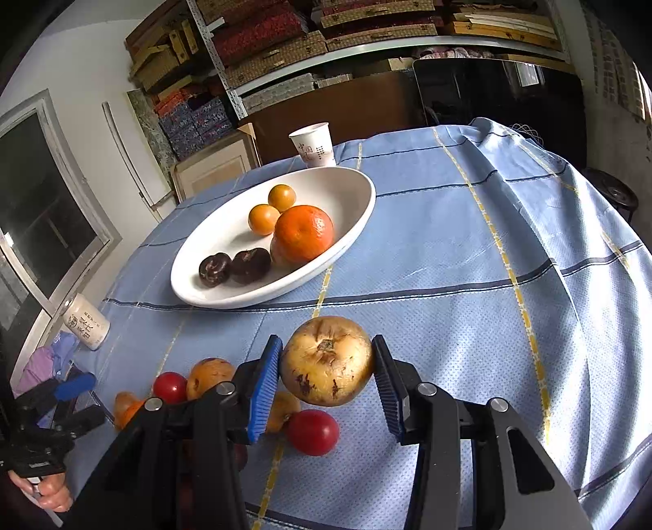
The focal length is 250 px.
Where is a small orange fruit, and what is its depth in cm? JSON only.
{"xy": [263, 216], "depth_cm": 27.8}
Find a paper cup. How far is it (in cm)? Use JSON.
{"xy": [311, 140], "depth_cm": 37.9}
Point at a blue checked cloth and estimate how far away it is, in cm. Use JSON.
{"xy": [494, 271], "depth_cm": 16.8}
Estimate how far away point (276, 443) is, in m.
0.131
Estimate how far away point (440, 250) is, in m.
0.203
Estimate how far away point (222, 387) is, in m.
0.077
